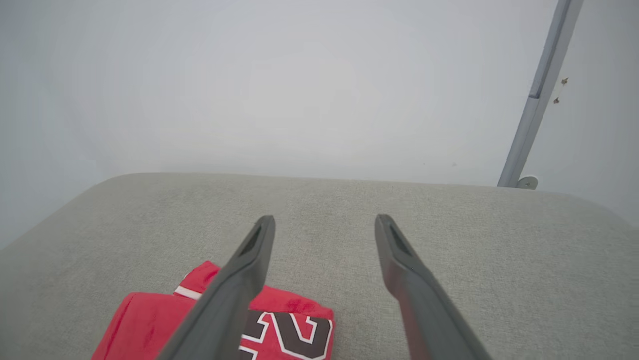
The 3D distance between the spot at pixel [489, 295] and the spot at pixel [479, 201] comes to 171 mm.
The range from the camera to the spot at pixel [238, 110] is 629 mm.
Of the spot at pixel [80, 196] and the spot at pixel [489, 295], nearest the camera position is the spot at pixel [489, 295].
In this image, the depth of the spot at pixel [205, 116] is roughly 663 mm.
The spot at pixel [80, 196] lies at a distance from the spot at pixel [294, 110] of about 568 mm.
